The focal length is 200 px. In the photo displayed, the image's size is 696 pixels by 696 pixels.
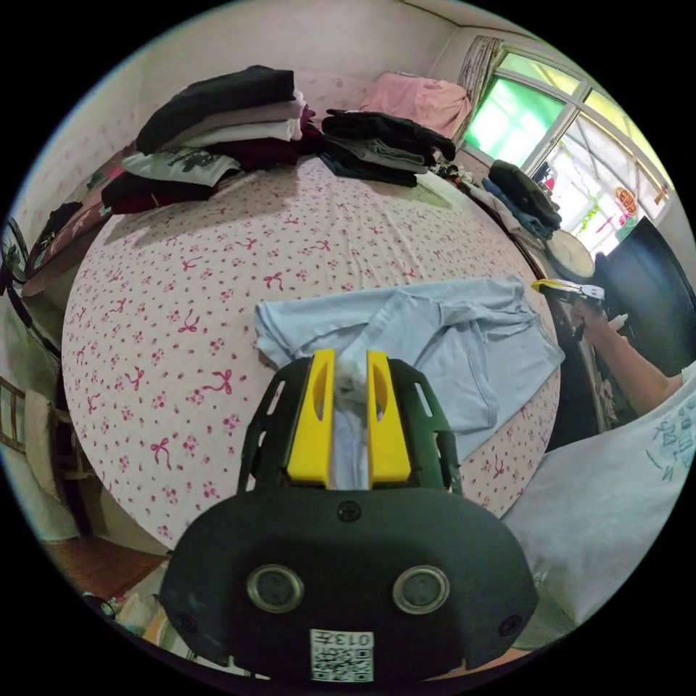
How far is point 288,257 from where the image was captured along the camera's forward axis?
24.5 cm

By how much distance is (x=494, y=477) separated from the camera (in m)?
0.194

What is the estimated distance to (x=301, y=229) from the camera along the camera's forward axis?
0.273 meters

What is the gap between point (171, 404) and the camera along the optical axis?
14.8 cm

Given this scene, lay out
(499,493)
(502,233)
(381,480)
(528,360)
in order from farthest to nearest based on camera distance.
(502,233) → (528,360) → (499,493) → (381,480)

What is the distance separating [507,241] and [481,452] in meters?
0.711

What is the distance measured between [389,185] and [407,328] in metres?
0.460

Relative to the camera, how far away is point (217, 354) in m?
0.178

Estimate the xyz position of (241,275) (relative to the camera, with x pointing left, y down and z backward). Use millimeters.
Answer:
(132, -96, -219)

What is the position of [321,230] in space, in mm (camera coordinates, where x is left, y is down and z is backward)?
(44, -191, -281)

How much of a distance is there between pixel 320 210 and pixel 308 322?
236 mm

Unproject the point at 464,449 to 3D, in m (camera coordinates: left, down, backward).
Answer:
(-0.130, 0.109, -0.196)

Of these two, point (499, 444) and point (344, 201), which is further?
point (344, 201)

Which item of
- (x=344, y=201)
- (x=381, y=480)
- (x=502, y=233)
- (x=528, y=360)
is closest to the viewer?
(x=381, y=480)

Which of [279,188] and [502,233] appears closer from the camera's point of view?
[279,188]

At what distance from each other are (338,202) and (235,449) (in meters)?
0.420

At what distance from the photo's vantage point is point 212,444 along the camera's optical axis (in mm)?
146

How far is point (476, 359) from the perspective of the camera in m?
0.238

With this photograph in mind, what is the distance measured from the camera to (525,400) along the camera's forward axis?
24.5 cm

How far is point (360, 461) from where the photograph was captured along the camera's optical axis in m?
0.174

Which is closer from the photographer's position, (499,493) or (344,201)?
(499,493)

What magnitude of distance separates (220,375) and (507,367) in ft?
1.245

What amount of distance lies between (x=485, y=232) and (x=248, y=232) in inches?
24.88
